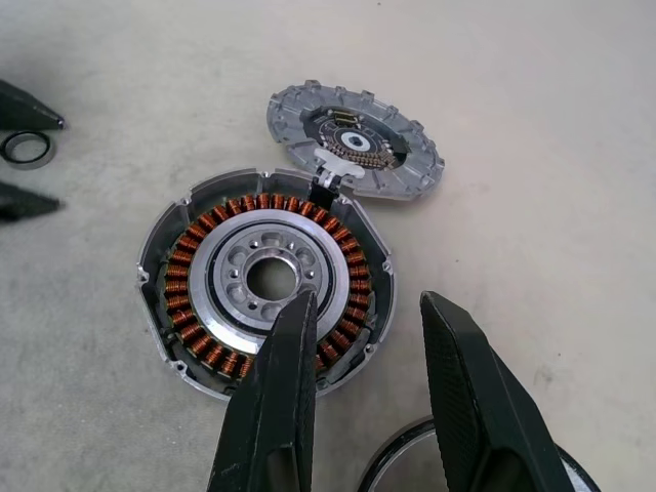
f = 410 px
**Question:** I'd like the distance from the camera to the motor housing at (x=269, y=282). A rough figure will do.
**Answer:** The camera is 13 cm from the motor housing at (x=269, y=282).

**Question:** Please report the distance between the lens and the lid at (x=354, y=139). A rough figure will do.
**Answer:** I'd estimate 18 cm.

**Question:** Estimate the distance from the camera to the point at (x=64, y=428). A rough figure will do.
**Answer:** Close to 11 cm.

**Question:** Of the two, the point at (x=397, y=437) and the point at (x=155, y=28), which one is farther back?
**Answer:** The point at (x=155, y=28) lies farther out.

